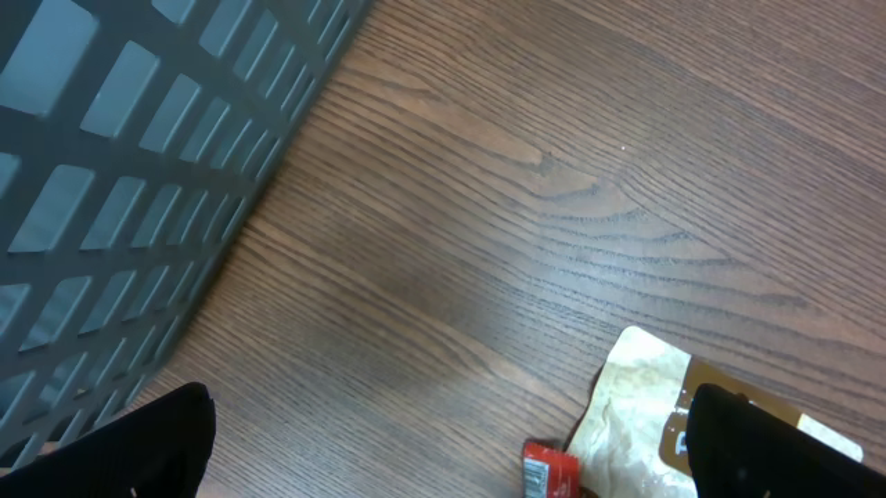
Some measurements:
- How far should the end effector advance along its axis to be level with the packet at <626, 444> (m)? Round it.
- approx. 0.12 m
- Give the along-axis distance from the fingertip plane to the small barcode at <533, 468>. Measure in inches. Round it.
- approx. 5 in
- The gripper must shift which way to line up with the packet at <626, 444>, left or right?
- right
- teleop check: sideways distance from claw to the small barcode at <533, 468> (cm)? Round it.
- right by 6 cm
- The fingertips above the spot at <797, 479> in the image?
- yes
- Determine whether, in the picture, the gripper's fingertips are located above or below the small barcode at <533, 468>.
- above
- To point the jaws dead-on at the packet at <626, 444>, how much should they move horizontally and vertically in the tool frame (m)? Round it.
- right by 0.11 m, down by 0.15 m
